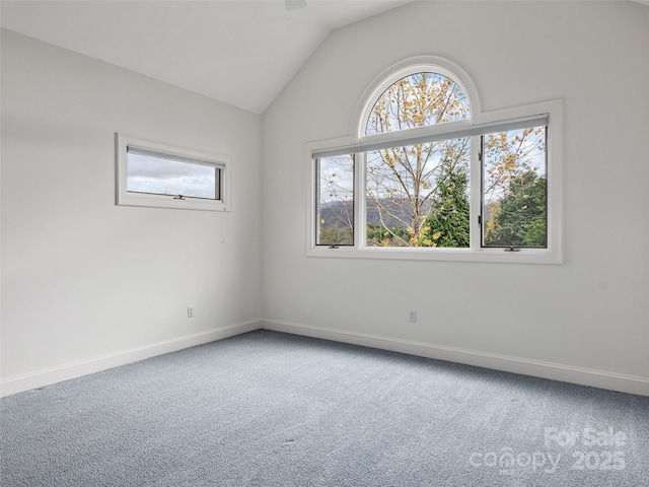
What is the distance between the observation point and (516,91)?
3283mm

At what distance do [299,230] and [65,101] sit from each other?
2441mm

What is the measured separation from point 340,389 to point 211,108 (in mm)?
3108

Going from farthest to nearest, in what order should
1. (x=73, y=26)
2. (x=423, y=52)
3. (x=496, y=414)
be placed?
1. (x=423, y=52)
2. (x=73, y=26)
3. (x=496, y=414)

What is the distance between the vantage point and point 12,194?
2896mm

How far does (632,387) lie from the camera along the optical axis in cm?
284

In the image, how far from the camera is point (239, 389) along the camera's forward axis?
9.75 feet

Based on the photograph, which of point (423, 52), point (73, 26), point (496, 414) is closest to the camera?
point (496, 414)

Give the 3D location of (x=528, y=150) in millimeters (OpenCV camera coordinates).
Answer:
(1645, -747, 3322)

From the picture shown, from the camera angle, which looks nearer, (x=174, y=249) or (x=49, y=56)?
(x=49, y=56)

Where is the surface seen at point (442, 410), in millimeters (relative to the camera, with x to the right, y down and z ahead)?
(740, 1045, 2586)

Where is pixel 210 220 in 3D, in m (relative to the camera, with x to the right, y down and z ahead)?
(-1.20, -0.24, 4.35)

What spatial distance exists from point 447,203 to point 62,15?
335 centimetres

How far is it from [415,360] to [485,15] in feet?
9.75

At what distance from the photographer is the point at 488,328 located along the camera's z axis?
343 cm

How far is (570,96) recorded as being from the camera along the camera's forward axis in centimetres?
306

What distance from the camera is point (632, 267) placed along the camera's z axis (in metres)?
2.84

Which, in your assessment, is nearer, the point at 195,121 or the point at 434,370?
the point at 434,370

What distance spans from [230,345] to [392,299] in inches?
66.6

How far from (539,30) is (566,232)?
1561 mm

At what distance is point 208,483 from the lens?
183 centimetres

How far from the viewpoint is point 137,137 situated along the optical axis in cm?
366

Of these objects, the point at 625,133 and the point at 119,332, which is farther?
the point at 119,332
